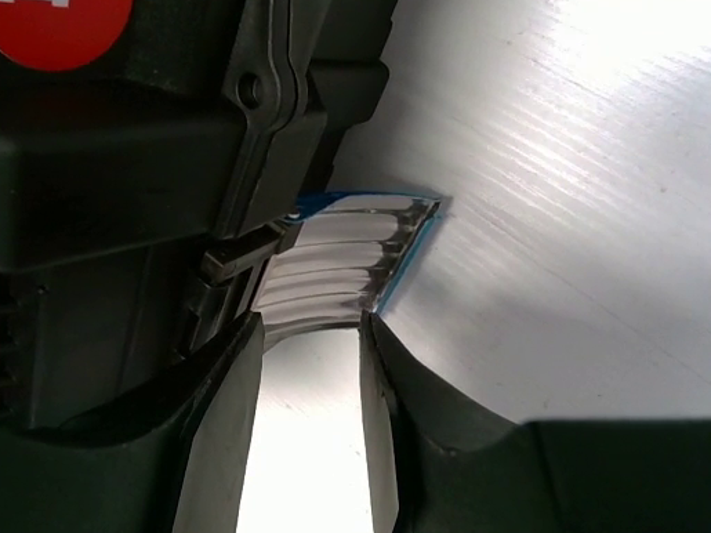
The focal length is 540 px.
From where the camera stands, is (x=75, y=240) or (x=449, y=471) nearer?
(x=449, y=471)

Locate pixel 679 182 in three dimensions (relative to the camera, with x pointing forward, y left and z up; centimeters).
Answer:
(16.5, -9.8, 2.5)

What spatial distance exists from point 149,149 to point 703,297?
0.549 ft

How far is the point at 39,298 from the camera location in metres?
0.112

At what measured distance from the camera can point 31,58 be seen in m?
0.084

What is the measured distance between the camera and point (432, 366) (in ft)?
0.762

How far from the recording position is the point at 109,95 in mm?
94

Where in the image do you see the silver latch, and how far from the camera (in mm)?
(340, 256), 194 mm

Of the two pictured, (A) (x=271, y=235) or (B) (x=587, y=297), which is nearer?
(A) (x=271, y=235)

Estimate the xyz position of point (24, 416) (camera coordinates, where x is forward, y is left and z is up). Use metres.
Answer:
(0.132, 0.083, -0.038)

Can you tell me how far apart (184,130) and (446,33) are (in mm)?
122

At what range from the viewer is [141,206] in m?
0.101

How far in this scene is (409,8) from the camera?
7.49 inches

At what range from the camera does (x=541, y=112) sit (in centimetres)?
17.9

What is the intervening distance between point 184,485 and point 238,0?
0.084 metres

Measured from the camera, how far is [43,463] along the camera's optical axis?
0.043m

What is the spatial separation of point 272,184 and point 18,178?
0.180 ft

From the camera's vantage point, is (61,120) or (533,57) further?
(533,57)
